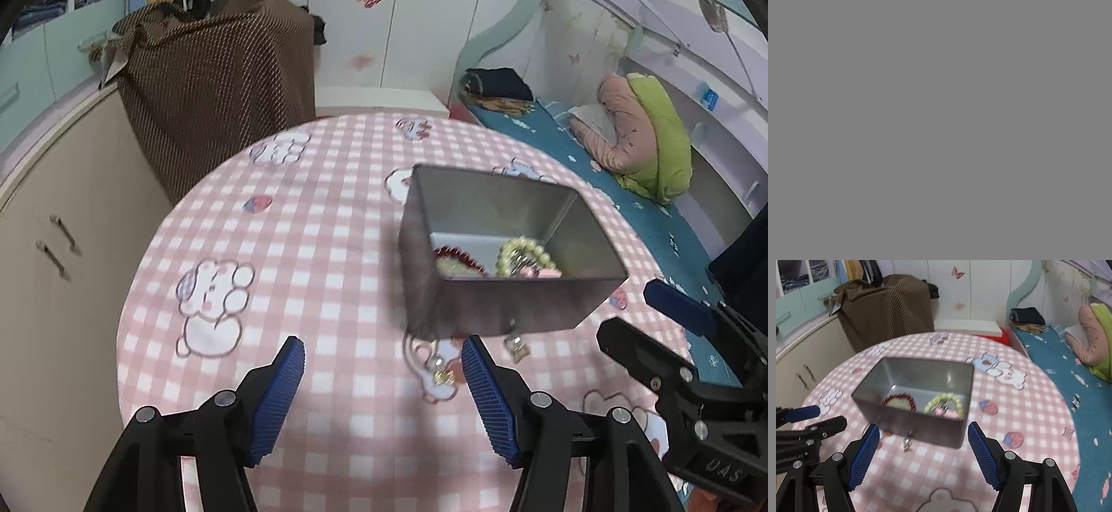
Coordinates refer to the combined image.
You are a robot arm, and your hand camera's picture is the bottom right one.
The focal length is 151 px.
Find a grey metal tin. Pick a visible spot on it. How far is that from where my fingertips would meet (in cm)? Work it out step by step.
Where the fingertips would meet: at (923, 430), depth ~ 12.9 cm
Grey metal tin: at (925, 373), depth ~ 23.4 cm
Forward = object depth - fingertip depth = 23.4 - 12.9 = 10.5 cm
Right of the fingertips ~ 0.4 cm
Down from the fingertips ~ -6.1 cm
Total distance = sqrt(forward**2 + right**2 + down**2) = sqrt(10.5**2 + 0.4**2 + (-6.1)**2) = 12.1 cm
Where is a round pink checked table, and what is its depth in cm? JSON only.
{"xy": [1010, 422], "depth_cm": 19.3}
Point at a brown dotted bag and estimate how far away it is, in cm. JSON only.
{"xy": [886, 307], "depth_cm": 73.1}
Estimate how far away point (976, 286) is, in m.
1.12
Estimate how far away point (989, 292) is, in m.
1.12
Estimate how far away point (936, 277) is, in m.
1.15
